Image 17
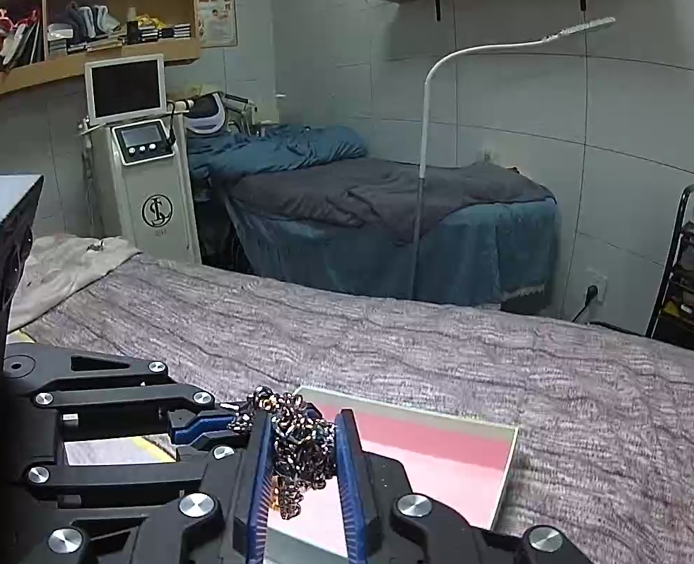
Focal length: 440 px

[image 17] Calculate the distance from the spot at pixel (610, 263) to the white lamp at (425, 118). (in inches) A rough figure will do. 33 in
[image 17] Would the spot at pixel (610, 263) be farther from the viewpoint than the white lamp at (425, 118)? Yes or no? yes
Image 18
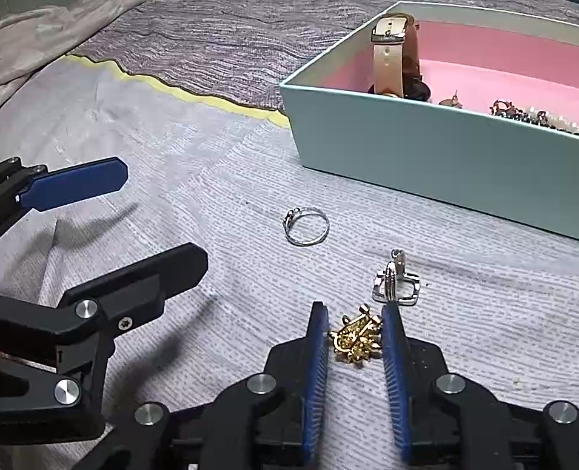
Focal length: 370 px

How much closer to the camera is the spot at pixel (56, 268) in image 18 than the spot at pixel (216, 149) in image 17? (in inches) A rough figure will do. 69 in
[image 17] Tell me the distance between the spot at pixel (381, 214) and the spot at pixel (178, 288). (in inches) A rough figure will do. 22 in
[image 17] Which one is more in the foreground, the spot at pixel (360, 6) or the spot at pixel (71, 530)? the spot at pixel (71, 530)
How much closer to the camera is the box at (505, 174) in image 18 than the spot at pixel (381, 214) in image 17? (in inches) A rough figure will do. 39 in
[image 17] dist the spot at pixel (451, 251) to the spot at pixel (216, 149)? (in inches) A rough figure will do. 53 in
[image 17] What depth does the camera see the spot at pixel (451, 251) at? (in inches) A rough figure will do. 42 in
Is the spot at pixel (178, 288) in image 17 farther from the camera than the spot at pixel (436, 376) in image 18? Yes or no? yes
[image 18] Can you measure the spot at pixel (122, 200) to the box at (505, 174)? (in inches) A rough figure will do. 8 in
